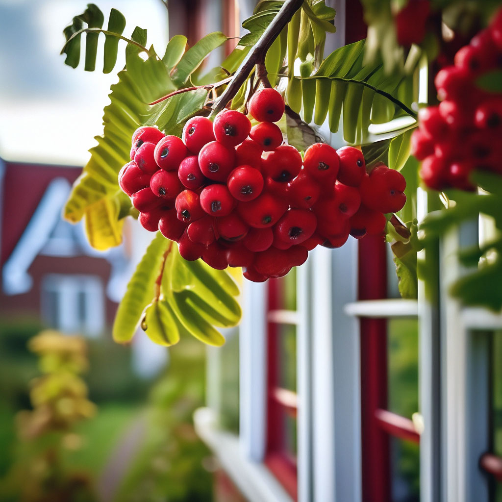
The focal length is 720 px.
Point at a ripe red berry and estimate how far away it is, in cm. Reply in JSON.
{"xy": [263, 210], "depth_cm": 18.7}
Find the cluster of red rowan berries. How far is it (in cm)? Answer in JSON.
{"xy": [255, 190], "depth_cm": 18.4}
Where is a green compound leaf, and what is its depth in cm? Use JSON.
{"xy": [358, 95], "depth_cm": 22.9}
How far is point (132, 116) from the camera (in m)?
0.243
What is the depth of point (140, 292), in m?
0.275
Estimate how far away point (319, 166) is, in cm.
18.8
